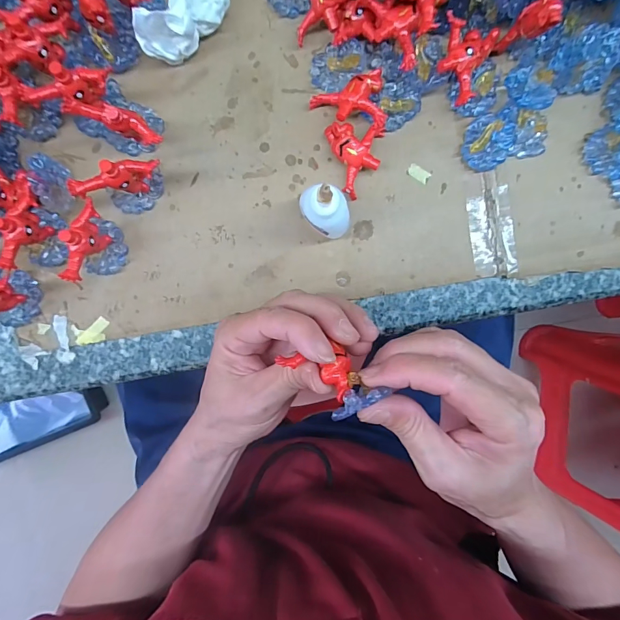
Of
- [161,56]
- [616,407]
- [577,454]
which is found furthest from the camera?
[577,454]

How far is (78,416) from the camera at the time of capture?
940mm

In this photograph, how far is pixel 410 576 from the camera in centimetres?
20.5

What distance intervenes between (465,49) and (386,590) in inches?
12.31

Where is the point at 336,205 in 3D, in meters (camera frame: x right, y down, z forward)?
(0.014, -0.056, 0.204)

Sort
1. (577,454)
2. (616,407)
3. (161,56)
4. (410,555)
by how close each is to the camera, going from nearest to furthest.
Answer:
1. (410,555)
2. (161,56)
3. (616,407)
4. (577,454)

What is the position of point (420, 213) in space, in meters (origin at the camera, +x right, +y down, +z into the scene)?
(0.075, -0.066, 0.260)

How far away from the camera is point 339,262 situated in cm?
26.4

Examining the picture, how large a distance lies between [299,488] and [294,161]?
0.903ft

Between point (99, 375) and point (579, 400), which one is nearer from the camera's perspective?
point (99, 375)

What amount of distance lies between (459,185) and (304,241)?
0.11 meters

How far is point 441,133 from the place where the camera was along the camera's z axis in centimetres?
25.6

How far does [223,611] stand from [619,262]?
32.7cm

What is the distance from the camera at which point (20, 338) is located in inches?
10.59

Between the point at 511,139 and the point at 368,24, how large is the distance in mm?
118

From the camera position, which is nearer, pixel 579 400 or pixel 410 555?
pixel 410 555

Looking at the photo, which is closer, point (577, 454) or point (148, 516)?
point (148, 516)

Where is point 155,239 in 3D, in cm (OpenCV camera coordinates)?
(-10.8, -4.9, 26.6)

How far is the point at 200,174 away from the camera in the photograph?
0.26 m

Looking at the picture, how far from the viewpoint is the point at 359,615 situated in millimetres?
187

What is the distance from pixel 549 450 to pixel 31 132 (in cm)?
100.7

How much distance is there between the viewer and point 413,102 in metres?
0.25

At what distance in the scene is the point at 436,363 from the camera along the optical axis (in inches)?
6.66
